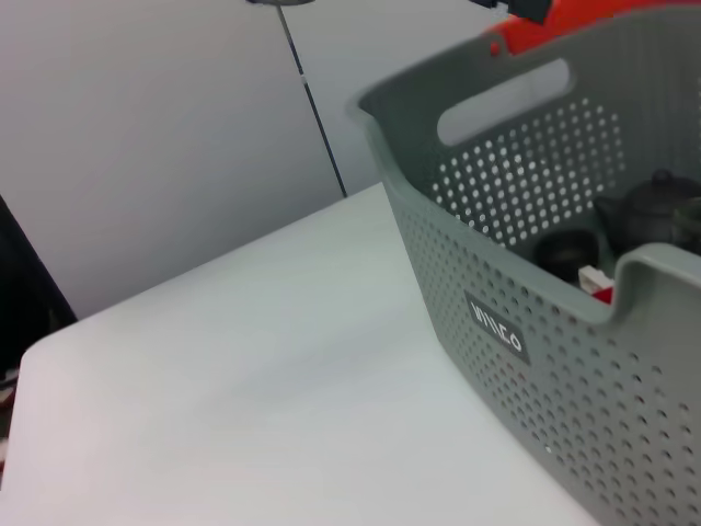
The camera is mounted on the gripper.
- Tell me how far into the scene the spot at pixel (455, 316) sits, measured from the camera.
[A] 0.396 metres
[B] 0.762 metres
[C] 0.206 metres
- [A]
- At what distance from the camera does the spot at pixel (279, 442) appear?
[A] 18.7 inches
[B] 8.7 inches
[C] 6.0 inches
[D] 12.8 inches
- [A]
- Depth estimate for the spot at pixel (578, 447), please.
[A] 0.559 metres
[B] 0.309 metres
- [B]
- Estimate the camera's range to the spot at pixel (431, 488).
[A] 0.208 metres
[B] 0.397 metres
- [B]
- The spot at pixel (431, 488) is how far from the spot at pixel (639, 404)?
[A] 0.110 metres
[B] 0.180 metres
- [B]
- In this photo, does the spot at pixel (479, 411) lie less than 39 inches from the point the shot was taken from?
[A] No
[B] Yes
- [B]
